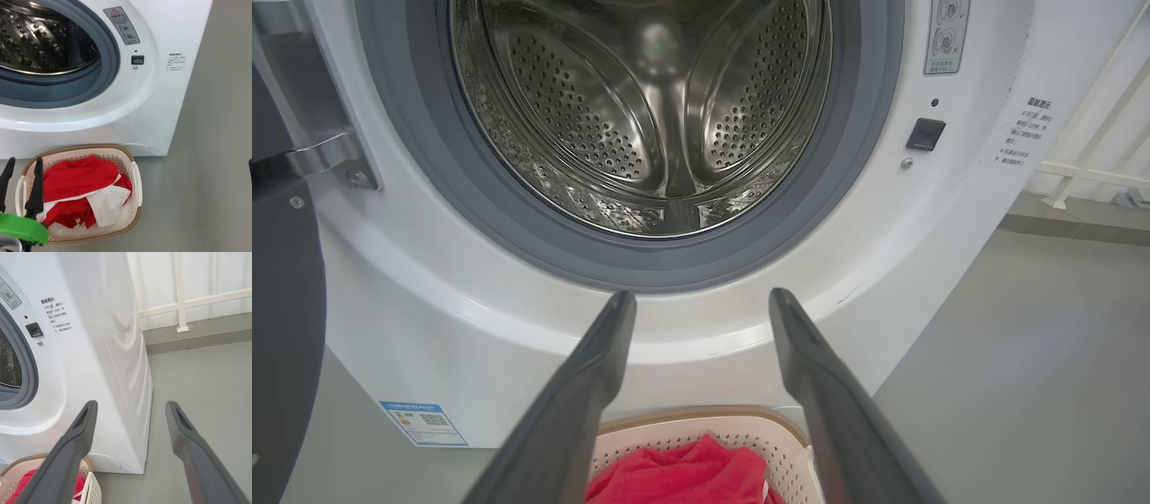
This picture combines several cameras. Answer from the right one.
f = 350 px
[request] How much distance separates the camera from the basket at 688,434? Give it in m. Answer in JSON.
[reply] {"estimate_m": 0.42}
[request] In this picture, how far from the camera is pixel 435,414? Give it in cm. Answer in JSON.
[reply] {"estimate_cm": 40}
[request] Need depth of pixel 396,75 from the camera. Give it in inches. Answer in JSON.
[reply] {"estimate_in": 8}
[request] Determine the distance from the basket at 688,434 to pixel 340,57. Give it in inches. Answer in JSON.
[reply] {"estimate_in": 18}
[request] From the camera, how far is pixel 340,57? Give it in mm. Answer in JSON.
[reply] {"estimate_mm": 184}
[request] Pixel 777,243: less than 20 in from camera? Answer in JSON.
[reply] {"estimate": true}
